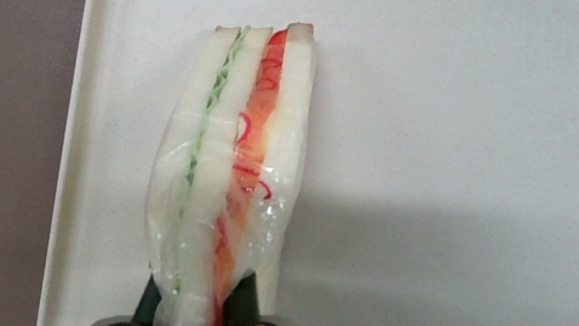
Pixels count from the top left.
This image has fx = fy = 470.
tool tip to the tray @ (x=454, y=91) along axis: 2.8 in
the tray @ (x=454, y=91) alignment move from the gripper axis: 4.5 in to the right and 2.6 in up
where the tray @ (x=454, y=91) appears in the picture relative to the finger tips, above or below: above
